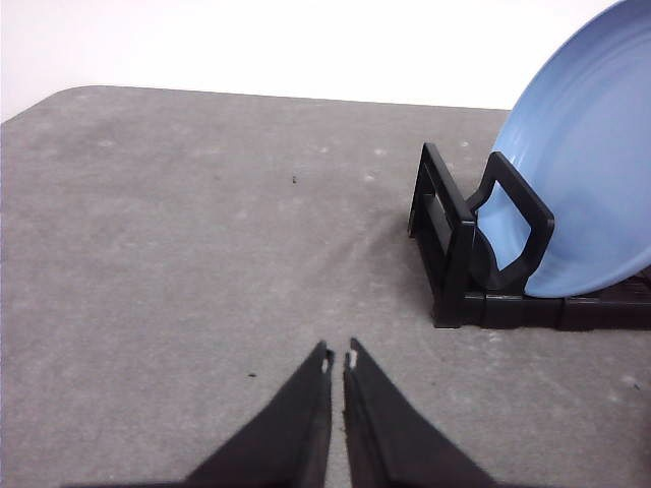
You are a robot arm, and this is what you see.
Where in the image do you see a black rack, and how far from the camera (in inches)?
x=458, y=254, 11 inches
